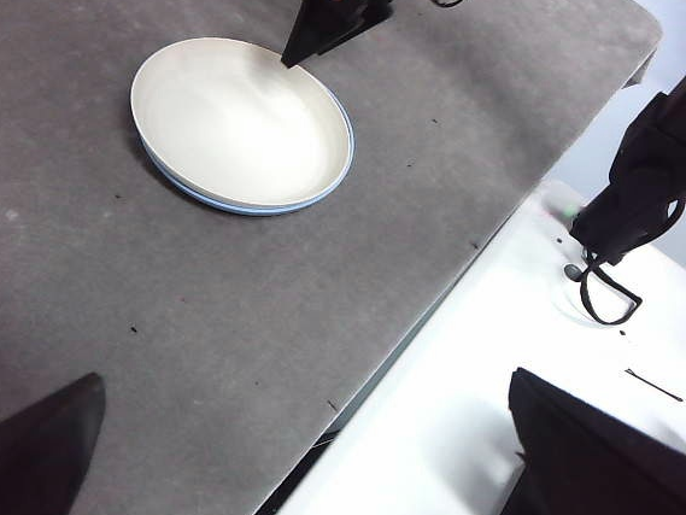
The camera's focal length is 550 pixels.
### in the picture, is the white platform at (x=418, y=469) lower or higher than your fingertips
lower

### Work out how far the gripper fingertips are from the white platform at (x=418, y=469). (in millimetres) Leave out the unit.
319

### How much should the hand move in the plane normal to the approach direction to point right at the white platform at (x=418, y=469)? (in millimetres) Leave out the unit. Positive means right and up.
[79, -219]

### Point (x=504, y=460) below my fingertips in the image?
yes

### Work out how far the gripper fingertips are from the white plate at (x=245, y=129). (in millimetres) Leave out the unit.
435

